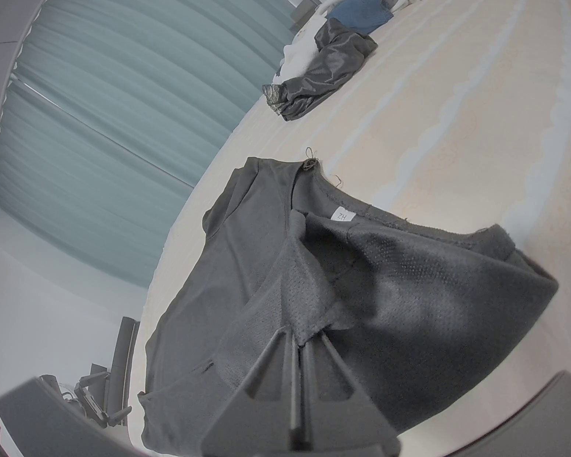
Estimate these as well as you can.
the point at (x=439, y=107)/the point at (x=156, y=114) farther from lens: the point at (x=156, y=114)
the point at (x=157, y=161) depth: 54.5 inches
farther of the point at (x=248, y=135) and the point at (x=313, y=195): the point at (x=248, y=135)
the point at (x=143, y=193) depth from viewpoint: 58.8 inches
